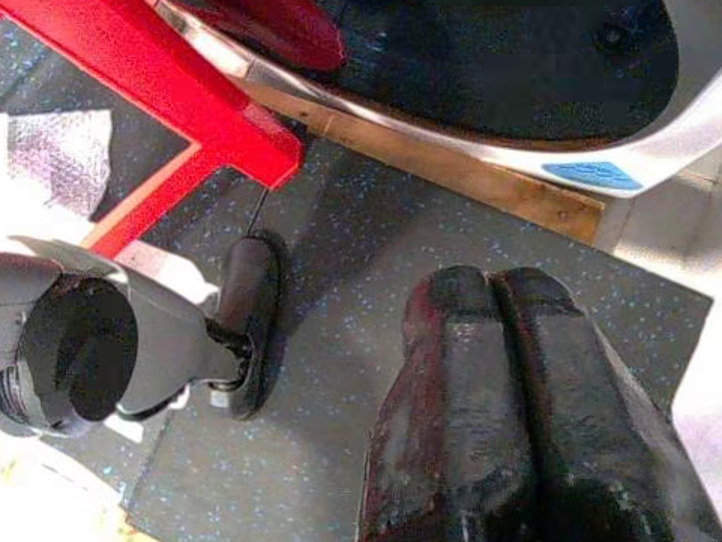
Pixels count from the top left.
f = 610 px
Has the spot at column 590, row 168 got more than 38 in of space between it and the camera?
No
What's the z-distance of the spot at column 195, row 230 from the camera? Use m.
Approx. 0.708 m
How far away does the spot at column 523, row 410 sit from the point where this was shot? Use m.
Approx. 0.063 m
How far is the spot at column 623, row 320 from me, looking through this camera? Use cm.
Approx. 60.6 cm
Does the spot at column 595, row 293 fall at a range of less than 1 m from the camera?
Yes
